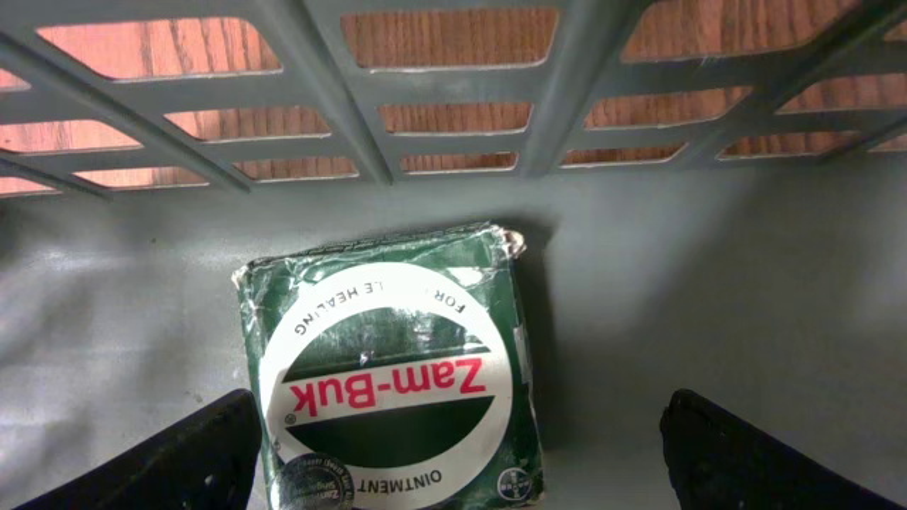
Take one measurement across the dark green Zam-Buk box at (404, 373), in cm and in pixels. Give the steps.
True size ≈ 6.2 cm
Endpoints: (253, 386), (527, 363)
Size in pixels = √((527 − 253)² + (386 − 363)²) = 275 px
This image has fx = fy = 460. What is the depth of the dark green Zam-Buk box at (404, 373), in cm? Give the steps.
Depth = focal length × true size ÷ size in pixels = 460 × 6.2 ÷ 275 = 10.4 cm
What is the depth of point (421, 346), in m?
0.102
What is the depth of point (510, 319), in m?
0.101
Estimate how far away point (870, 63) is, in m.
0.070
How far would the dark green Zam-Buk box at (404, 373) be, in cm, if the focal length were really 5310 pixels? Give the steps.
Depth = focal length × true size ÷ size in pixels = 5310 × 6.2 ÷ 275 = 119.7 cm
